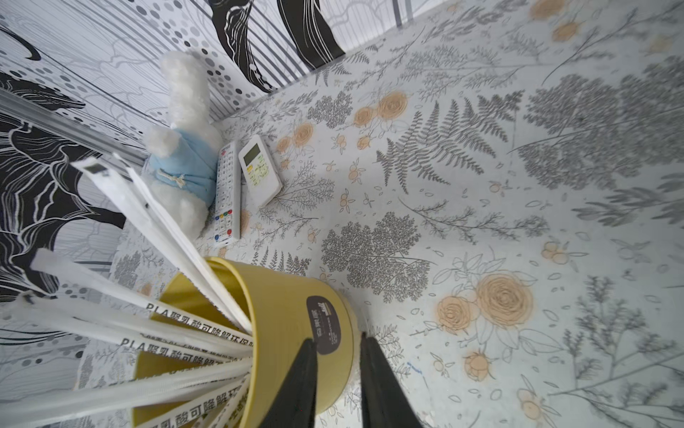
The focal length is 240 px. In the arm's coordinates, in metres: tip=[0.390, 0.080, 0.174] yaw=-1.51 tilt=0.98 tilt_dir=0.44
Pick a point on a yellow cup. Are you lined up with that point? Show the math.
Yellow cup: pixel (295, 308)
Going straight down, the gripper lands at: (421, 338)
Gap right in the image ≈ -0.052 m
Gap up in the image ≈ 0.018 m
Image right, in the arm's axes = (cos(yaw), sin(yaw)) = (cos(-1.51), sin(-1.51)) = (0.061, -0.998)
Image up, in the arm's axes = (-sin(yaw), cos(yaw)) = (0.998, 0.061)
Move = gap right · image right + gap up · image up = -0.052 · (0.061, -0.998) + 0.018 · (0.998, 0.061) = (0.015, 0.053) m
Target = tip + move = (0.390, 0.080) + (0.015, 0.053) = (0.405, 0.133) m
Length of the move = √(0.015² + 0.053²) = 0.055 m
Lined up (within 0.02 m)? 0.055 ≥ 0.02, so no
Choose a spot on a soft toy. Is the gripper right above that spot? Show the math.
Soft toy: pixel (184, 147)
Going straight down, the gripper lands at: (421, 338)
Gap right in the image ≈ -0.305 m
Gap up in the image ≈ 0.240 m
Image right, in the arm's axes = (cos(yaw), sin(yaw)) = (cos(-1.51), sin(-1.51)) = (0.061, -0.998)
Image up, in the arm's axes = (-sin(yaw), cos(yaw)) = (0.998, 0.061)
Move = gap right · image right + gap up · image up = -0.305 · (0.061, -0.998) + 0.240 · (0.998, 0.061) = (0.221, 0.319) m
Target = tip + move = (0.390, 0.080) + (0.221, 0.319) = (0.611, 0.399) m
Length of the move = √(0.221² + 0.319²) = 0.388 m
Lined up (within 0.02 m)? 0.388 ≥ 0.02, so no
